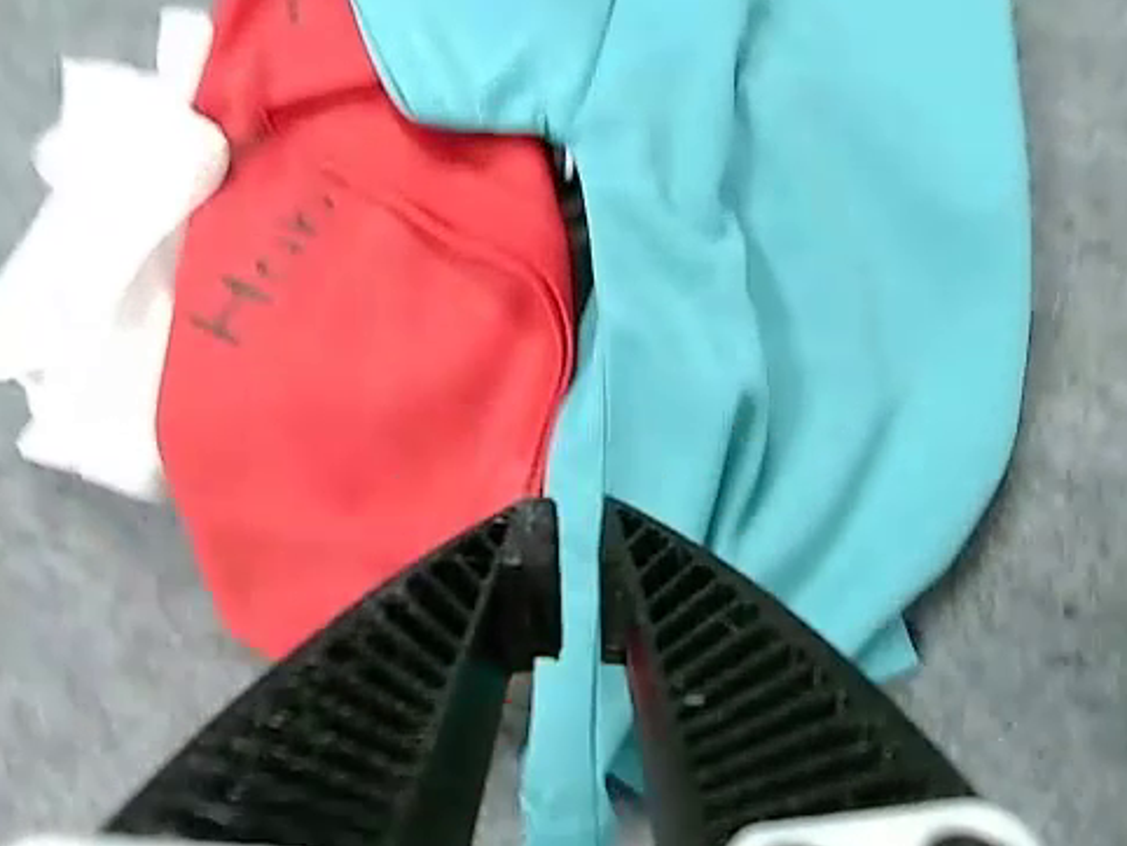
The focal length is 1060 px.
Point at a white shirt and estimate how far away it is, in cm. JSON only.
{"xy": [99, 274], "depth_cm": 31.3}
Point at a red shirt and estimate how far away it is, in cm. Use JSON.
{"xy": [368, 344], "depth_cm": 28.5}
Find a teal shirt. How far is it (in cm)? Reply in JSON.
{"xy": [812, 206], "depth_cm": 29.3}
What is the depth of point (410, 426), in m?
0.279
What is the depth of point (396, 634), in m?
0.103
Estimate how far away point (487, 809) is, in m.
0.292
